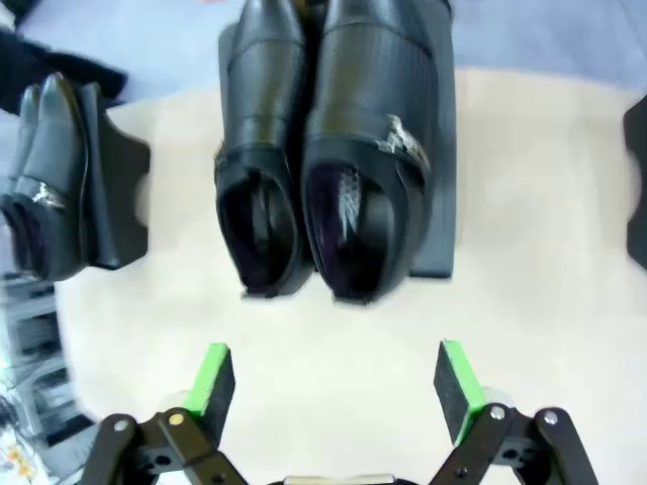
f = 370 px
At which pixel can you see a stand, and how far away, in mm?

[444, 173], 284 millimeters

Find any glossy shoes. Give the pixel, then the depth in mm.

[325, 152], 211 millimeters

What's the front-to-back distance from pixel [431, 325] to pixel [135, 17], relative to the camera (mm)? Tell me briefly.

Approximately 1217 millimeters.

